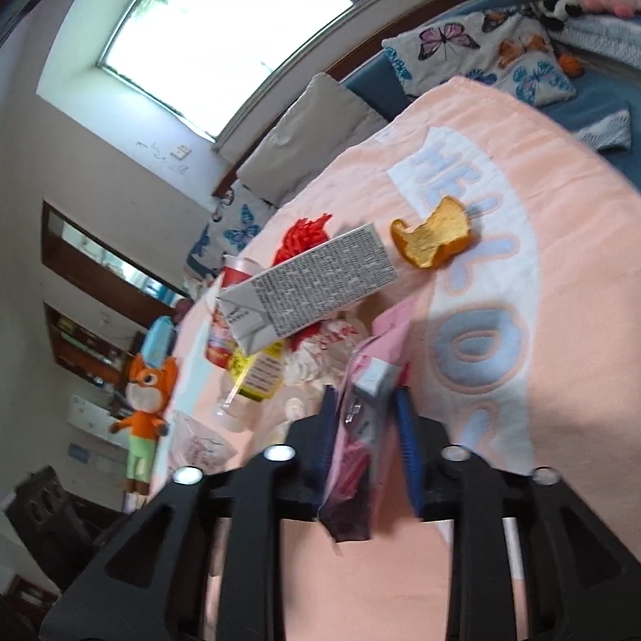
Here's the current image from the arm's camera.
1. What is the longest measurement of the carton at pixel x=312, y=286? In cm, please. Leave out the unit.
11.0
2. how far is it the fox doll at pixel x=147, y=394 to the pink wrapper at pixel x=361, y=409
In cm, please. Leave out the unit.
64.4
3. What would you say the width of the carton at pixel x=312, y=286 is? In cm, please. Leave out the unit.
4.2
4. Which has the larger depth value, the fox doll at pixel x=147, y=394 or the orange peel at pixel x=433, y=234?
fox doll
